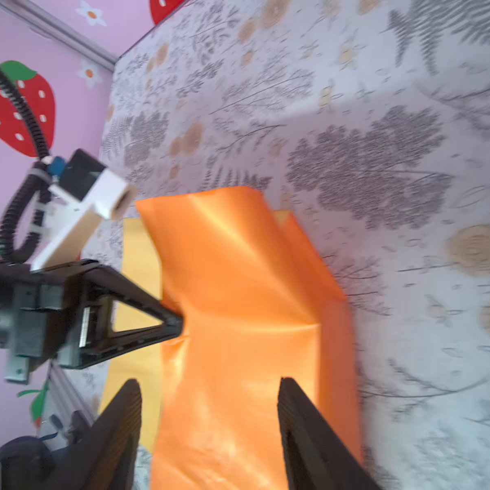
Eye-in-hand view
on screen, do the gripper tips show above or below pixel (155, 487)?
Above.

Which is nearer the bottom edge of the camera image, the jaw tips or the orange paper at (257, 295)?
The jaw tips.

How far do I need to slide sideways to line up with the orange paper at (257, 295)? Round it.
3 cm to the right.

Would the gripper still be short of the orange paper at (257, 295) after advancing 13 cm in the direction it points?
Nope.

